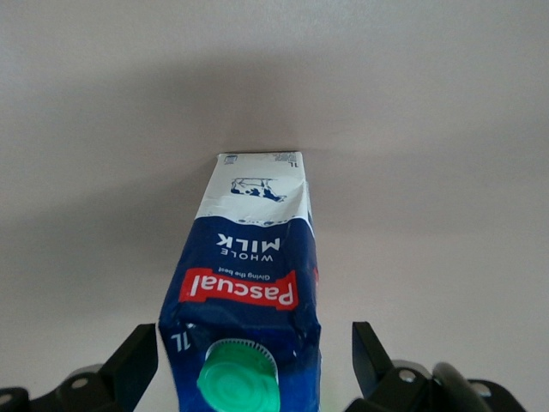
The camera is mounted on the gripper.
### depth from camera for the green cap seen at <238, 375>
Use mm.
128 millimeters

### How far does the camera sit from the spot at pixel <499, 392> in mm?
93 millimeters

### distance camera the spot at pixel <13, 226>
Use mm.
332 millimeters

